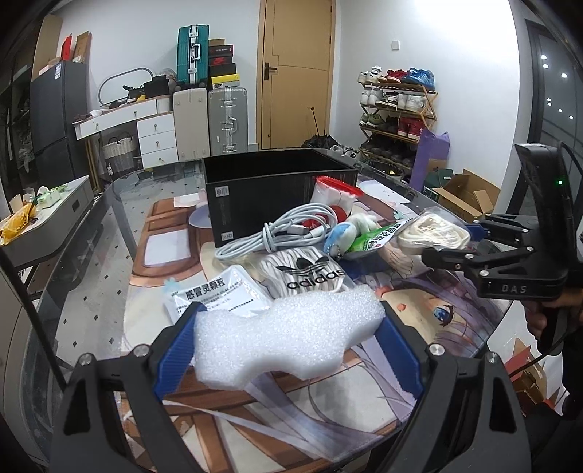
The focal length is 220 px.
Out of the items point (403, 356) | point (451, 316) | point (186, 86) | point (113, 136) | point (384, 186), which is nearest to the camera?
point (403, 356)

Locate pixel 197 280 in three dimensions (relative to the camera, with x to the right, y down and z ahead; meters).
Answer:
(-0.087, 0.036, 0.195)

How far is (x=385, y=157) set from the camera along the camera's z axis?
5.210ft

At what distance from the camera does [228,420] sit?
99 millimetres

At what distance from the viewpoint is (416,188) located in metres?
1.370

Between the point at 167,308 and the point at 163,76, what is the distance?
6.904 feet

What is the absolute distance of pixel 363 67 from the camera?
5.672 ft

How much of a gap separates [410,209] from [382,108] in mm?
1577

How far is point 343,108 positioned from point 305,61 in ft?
2.438

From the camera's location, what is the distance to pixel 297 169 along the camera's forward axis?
13.66 inches

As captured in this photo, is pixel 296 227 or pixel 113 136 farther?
pixel 113 136

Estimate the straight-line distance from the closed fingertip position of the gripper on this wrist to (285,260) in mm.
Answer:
65

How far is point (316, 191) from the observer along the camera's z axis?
0.236m

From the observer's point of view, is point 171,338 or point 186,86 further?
point 186,86

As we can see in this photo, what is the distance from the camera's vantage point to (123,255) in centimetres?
86.3

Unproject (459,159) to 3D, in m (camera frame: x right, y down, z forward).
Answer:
(1.216, -0.590, 1.185)

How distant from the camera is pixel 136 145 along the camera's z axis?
153.0 cm

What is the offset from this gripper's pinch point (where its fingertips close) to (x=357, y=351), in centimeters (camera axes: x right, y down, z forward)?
(4.9, 4.5, 1.3)

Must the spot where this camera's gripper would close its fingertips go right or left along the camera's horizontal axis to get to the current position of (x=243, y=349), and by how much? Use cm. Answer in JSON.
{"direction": "left", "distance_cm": 2.0}

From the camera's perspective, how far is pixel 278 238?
215 millimetres

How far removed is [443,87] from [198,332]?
193.0cm

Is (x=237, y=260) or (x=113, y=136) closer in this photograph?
(x=237, y=260)

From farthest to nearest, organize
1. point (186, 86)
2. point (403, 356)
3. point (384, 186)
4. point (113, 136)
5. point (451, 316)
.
point (113, 136) > point (186, 86) > point (384, 186) > point (451, 316) > point (403, 356)

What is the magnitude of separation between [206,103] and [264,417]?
203.5cm

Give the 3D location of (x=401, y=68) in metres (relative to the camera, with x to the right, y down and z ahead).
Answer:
(0.970, -1.514, 1.331)

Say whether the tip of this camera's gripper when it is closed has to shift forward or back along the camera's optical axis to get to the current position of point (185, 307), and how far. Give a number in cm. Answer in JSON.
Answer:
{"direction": "forward", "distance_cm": 2.2}

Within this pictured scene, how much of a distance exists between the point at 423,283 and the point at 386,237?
0.237ft
